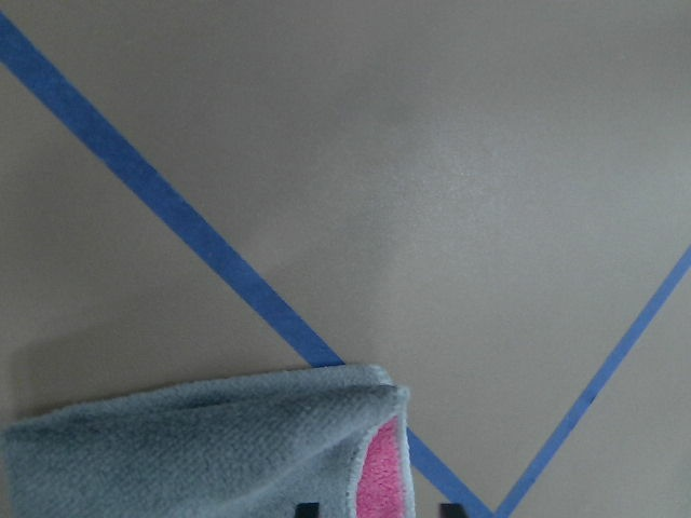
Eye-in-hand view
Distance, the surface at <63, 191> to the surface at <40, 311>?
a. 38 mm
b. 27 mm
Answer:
a.
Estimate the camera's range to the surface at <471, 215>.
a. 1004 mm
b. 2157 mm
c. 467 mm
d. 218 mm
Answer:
d.
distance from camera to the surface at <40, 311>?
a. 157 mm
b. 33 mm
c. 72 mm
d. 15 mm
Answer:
a.
